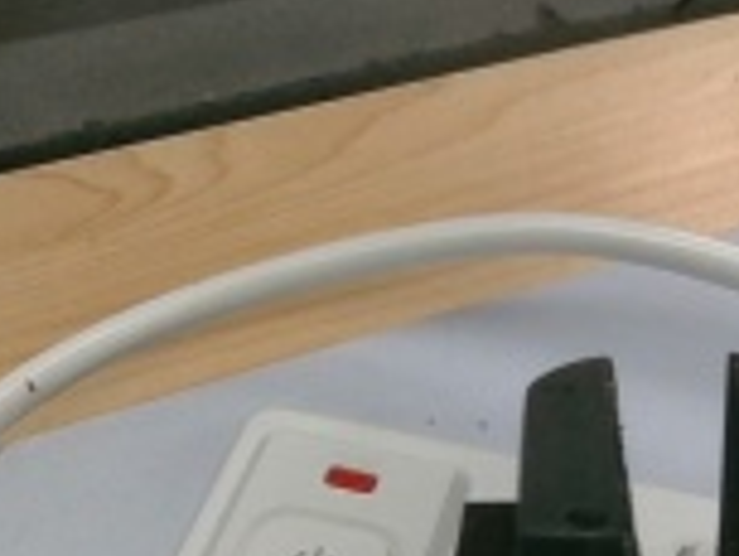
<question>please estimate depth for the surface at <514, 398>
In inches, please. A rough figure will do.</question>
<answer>7 inches, roughly.</answer>
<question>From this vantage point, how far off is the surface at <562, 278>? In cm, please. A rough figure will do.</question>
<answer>It's roughly 20 centimeters from the lens.</answer>
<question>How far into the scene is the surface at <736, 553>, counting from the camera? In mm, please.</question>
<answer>Close to 89 millimeters.</answer>
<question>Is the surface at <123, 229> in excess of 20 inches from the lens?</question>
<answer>No</answer>
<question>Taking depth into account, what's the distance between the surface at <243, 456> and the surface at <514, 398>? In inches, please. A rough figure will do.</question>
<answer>Roughly 2 inches in a straight line.</answer>
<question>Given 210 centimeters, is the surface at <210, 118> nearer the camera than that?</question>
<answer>Yes</answer>
